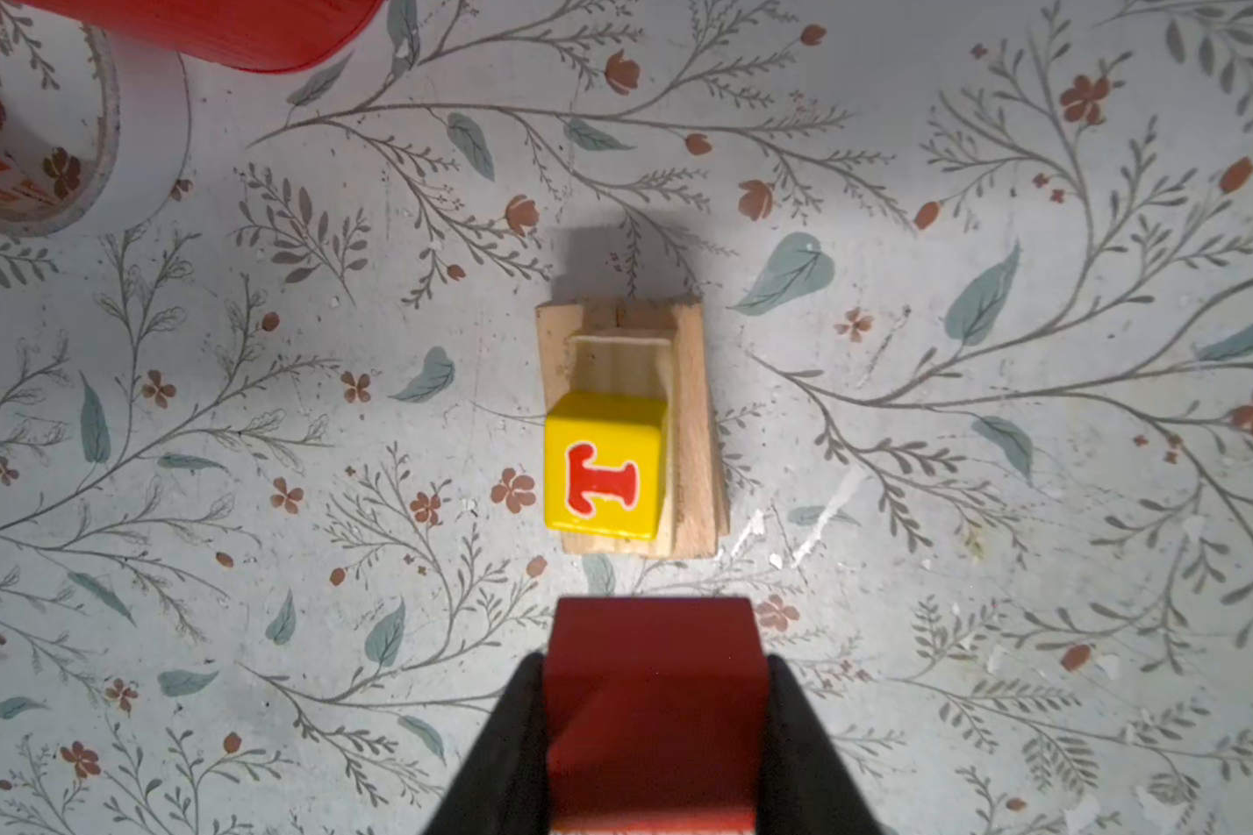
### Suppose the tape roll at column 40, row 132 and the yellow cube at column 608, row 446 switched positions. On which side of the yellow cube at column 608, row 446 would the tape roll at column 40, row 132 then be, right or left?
right

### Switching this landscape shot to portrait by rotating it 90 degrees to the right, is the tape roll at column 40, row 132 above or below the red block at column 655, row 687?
above

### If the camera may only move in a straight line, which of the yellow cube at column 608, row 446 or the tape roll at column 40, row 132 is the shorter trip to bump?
the yellow cube

